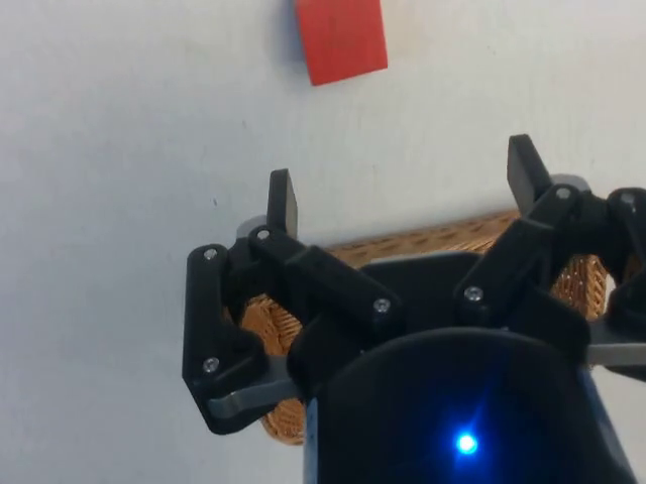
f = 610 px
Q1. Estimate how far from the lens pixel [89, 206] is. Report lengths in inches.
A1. 18.2 in

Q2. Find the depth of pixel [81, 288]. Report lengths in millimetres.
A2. 505 mm

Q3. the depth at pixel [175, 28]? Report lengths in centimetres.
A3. 39.7 cm

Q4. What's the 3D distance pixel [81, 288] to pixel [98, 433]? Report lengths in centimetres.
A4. 17.8 cm

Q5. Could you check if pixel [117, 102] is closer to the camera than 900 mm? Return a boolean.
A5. True

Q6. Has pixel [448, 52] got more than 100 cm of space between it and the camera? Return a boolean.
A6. False

